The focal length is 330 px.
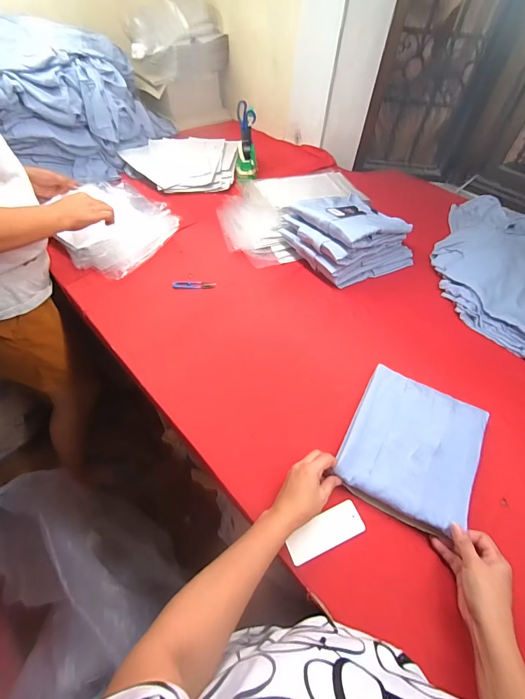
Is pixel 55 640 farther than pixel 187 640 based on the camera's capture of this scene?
Yes

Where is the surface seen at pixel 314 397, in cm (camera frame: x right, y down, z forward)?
(11.6, 10.8, 74.5)

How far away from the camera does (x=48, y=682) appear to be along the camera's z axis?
74.3 centimetres

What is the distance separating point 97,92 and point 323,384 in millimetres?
1140

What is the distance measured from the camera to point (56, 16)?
3.923ft

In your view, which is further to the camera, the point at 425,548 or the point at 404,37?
the point at 404,37

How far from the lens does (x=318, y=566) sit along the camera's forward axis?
1.583ft

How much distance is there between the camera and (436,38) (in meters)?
1.328

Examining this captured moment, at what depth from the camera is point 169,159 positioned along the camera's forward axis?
46.82 inches

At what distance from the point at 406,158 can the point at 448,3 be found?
0.509m

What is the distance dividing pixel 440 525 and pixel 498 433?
0.226m

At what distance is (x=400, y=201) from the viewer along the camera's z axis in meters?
1.129

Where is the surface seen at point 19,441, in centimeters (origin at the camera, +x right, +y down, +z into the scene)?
(-98.0, 37.1, 133.4)

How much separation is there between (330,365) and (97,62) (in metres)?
1.199

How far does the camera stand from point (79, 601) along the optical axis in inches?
29.52

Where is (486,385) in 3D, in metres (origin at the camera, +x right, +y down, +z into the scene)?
(0.452, 0.072, 0.669)

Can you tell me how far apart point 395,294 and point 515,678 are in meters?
0.681

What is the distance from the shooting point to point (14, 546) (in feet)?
2.845

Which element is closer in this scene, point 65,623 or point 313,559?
point 313,559

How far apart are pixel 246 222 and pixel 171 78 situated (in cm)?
90.1

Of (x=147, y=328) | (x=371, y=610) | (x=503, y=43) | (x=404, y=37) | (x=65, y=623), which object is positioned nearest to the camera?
(x=371, y=610)

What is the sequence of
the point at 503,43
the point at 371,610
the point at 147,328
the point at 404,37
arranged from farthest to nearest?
1. the point at 404,37
2. the point at 503,43
3. the point at 147,328
4. the point at 371,610

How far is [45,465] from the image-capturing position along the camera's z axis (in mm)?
1435
